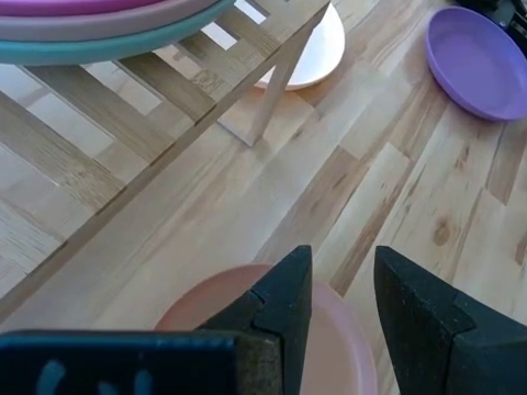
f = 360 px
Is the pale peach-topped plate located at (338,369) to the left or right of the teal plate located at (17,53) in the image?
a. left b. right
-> b.
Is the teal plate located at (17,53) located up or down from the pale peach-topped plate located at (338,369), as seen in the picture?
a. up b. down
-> a.
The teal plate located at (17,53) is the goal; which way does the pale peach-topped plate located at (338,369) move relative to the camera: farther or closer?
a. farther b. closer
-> b.
